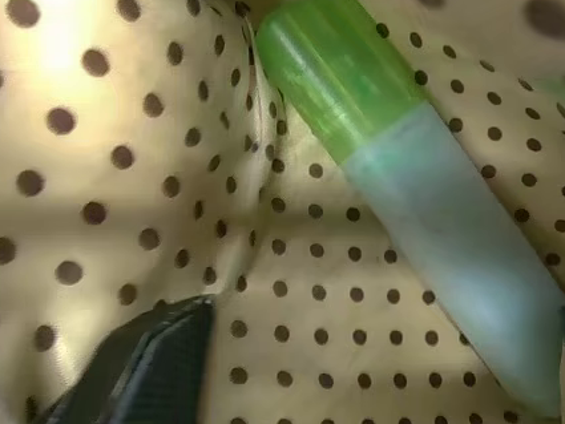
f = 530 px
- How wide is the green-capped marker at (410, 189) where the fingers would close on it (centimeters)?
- 2.3 centimeters
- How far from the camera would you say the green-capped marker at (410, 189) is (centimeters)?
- 11.3 centimeters
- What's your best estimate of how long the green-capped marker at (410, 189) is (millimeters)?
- 96 millimeters
